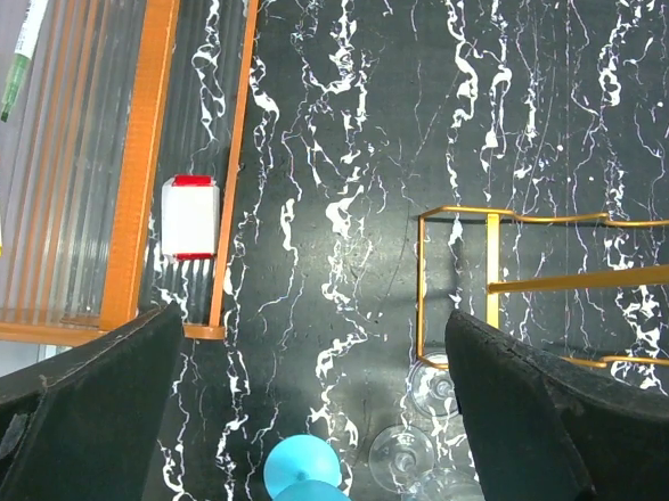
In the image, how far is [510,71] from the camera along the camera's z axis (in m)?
0.502

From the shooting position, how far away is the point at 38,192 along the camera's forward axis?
0.963ft

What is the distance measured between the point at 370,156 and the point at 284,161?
90 millimetres

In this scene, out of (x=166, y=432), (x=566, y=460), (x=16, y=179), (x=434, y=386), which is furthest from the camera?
(x=434, y=386)

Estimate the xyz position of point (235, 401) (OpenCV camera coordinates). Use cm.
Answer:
(-9.7, 14.8, 43.0)

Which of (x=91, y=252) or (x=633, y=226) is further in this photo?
(x=633, y=226)

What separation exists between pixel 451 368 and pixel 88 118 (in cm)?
30.6

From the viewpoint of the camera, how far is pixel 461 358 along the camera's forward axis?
13.3 centimetres

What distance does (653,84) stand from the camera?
0.524m

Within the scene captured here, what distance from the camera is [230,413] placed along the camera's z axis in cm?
42.9

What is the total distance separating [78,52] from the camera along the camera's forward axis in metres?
0.317

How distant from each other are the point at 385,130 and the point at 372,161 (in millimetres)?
37

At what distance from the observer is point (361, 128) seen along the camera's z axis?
473 mm

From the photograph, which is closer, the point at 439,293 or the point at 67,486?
the point at 67,486

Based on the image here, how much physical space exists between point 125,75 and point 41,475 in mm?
319

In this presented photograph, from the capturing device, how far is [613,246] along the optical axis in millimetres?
499

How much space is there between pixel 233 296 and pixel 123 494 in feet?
1.114

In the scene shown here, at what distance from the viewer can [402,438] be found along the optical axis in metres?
0.447

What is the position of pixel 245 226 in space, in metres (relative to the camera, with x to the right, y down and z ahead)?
(-0.089, -0.024, 0.447)

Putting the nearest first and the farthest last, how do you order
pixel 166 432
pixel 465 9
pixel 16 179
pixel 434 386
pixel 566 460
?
pixel 566 460 < pixel 16 179 < pixel 166 432 < pixel 434 386 < pixel 465 9

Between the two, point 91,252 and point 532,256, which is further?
point 532,256

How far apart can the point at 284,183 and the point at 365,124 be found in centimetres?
10.7

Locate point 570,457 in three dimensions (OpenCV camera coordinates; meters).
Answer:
(0.040, 0.035, 0.076)
